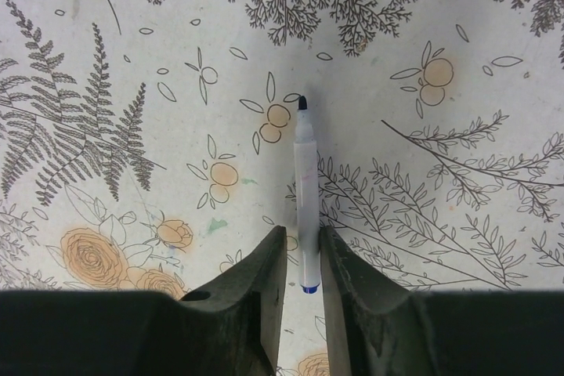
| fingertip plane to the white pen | 0.7 cm |
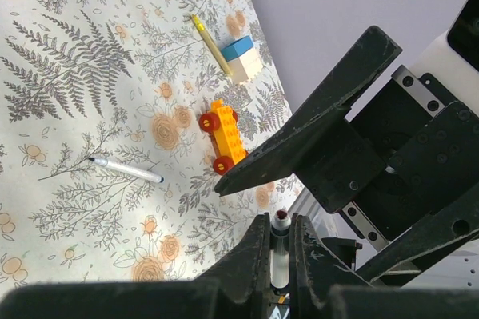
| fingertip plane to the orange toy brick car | 28.0 cm |
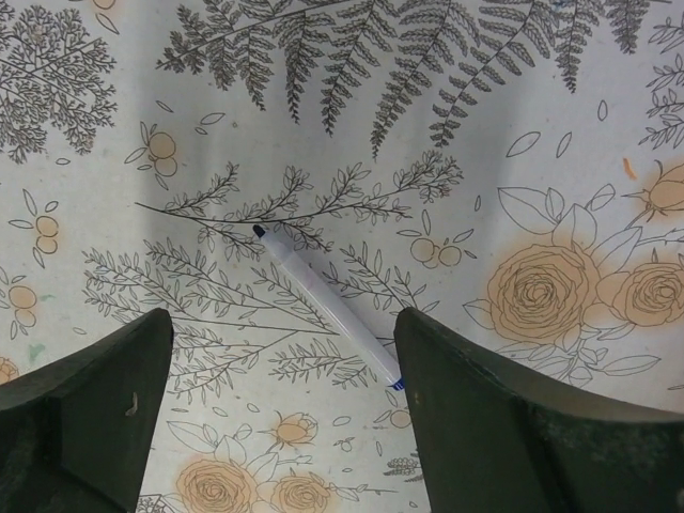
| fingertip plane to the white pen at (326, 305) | 2.0 cm |
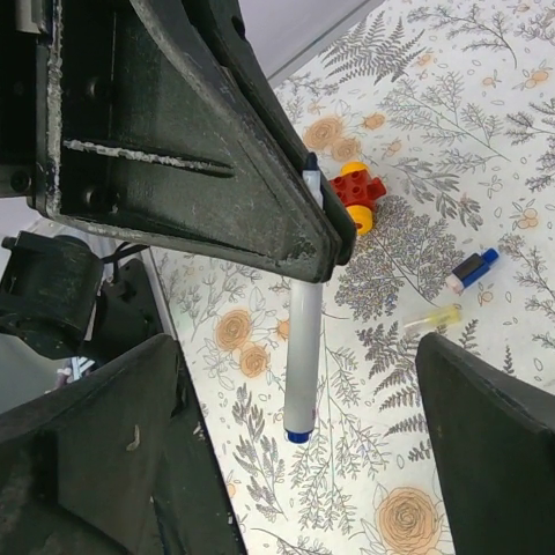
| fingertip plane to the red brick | 24.2 cm |
